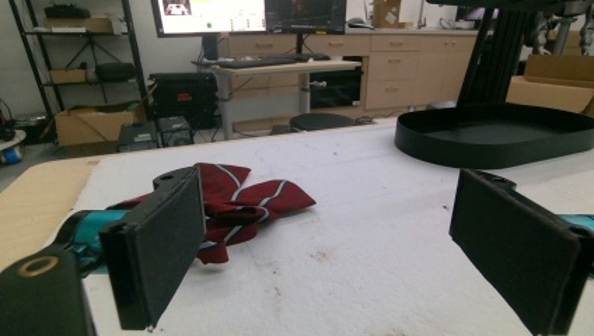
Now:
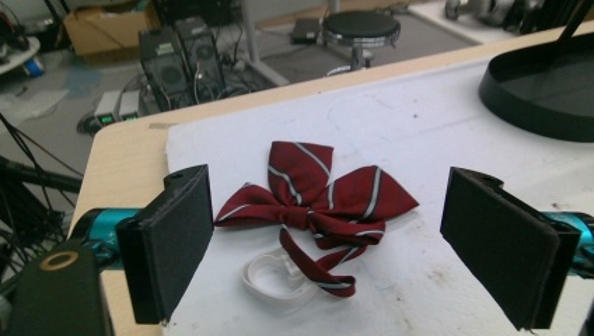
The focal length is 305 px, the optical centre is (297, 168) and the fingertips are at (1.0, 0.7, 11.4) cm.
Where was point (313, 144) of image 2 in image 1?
[231, 166]
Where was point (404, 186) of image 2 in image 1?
[305, 191]
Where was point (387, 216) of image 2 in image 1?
[281, 209]
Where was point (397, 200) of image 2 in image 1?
[294, 199]
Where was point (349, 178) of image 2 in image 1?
[256, 186]
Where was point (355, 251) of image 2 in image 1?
[237, 230]
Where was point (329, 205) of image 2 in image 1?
[230, 202]
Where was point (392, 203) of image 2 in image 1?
[289, 200]
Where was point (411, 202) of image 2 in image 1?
[308, 200]
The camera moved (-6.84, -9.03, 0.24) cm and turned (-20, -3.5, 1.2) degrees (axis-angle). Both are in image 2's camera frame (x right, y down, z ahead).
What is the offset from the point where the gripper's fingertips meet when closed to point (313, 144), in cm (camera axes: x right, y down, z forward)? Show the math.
Same point in image 1: (231, 166)
Lens distortion: small
With the camera's turn undone = (231, 166) rotated by (20, 3.5, -1.2) degrees = (246, 57)
Shift in y = 57 - 144 = -87 px
Pixels from centre = 57 - 168 = -111 px
Depth = (focal length * move down - pixels from centre * move ahead) / shift = (305 * (-9.03) - (-111) * 0.24) / (-87) = (-2754.15 - (-26.64)) / (-87) = -2727.51 / (-87) = 31.4 cm
Right of the camera = (x - centre x) * depth / focal length = (313 - 297) * 31.4 / 305 = 1.6 cm
Down from the camera = (y - centre y) * depth / focal length = (144 - 168) * 31.4 / 305 = -2.5 cm
From the fingertips = (right, down, depth) - fingertips = (1.6, -2.5, 31.4) - (1.0, 0.7, 11.4) = (0.6, -3.2, 20.0) cm
If I closed now, would that point be between the fingertips? no
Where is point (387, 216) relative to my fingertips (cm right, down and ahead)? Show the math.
Same point in image 1: (281, 209)
Lens distortion: small
With the camera's turn undone = (281, 209) rotated by (20, 3.5, -1.2) degrees = (299, 101)
Shift in y = 101 - 216 = -115 px
Pixels from centre = 101 - 168 = -67 px
Depth = (focal length * move down - pixels from centre * move ahead) / shift = (305 * (-9.03) - (-67) * 0.24) / (-115) = (-2754.15 - (-16.08)) / (-115) = -2738.07 / (-115) = 23.8 cm
Right of the camera = (x - centre x) * depth / focal length = (387 - 297) * 23.8 / 305 = 7.0 cm
Down from the camera = (y - centre y) * depth / focal length = (216 - 168) * 23.8 / 305 = 3.7 cm
From the fingertips = (right, down, depth) - fingertips = (7.0, 3.7, 23.8) - (1.0, 0.7, 11.4) = (6.0, 3.0, 12.4) cm
If I closed now, would that point be between the fingertips? no
